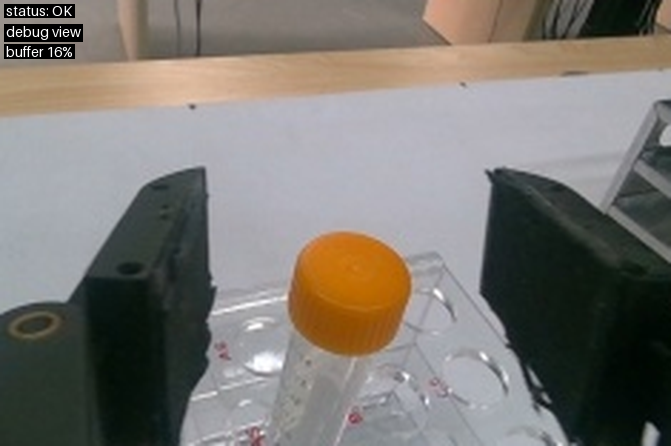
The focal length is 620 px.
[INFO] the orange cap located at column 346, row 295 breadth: 20mm
